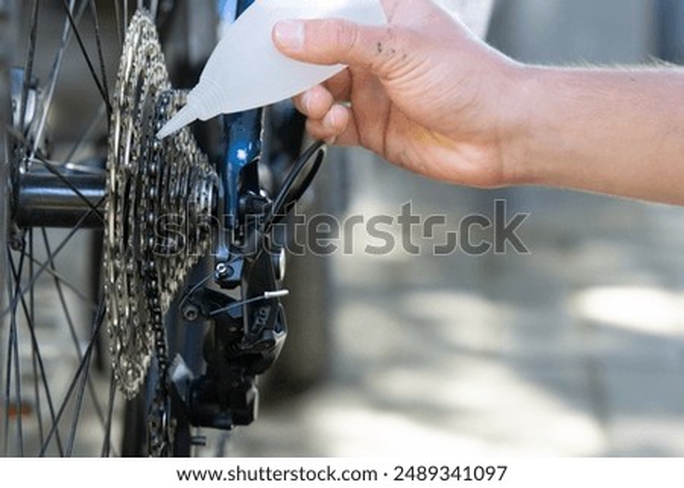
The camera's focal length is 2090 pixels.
the bottle nozzle near (x=180, y=120) depth from viewpoint (centimetres):
103.6
